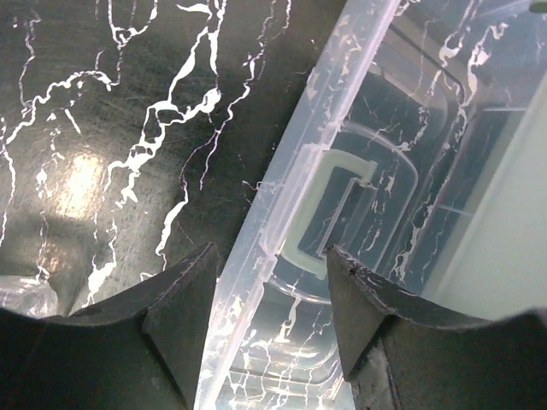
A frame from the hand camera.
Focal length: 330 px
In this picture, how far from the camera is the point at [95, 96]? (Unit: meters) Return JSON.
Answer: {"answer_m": 0.230}
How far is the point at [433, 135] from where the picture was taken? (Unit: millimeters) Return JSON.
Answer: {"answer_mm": 342}
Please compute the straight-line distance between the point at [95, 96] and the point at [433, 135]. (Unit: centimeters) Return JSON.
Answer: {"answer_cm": 31.0}
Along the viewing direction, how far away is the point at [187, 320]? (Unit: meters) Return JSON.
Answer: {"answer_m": 0.100}
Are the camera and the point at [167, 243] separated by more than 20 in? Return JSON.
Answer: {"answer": false}
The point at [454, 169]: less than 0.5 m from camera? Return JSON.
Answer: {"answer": true}
